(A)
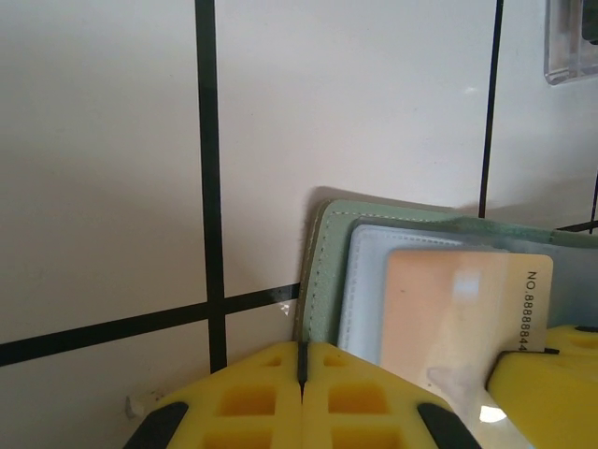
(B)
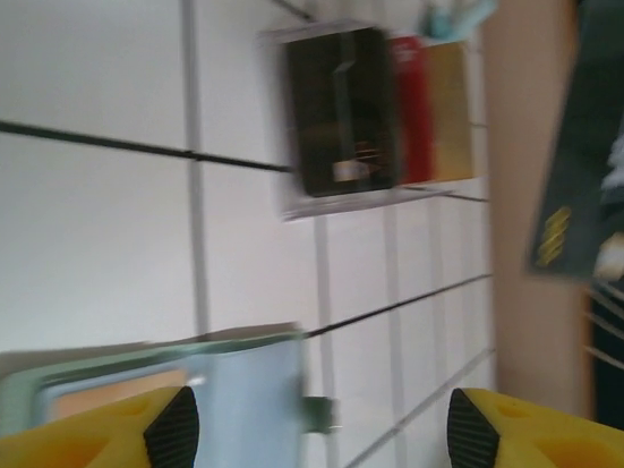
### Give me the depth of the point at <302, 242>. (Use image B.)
approximately 27.4cm

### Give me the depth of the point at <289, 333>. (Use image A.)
approximately 9.4cm

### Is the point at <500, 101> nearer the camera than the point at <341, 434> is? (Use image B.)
no

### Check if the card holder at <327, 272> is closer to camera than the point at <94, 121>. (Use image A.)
no

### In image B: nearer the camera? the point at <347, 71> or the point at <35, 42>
the point at <35, 42>

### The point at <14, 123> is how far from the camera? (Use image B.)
approximately 15.0cm

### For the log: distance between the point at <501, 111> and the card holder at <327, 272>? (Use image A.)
approximately 9.0cm

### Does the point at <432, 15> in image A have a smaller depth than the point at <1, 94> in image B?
yes

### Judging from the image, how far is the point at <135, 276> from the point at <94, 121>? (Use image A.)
approximately 2.9cm

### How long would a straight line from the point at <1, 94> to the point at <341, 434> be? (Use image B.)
approximately 26.6cm

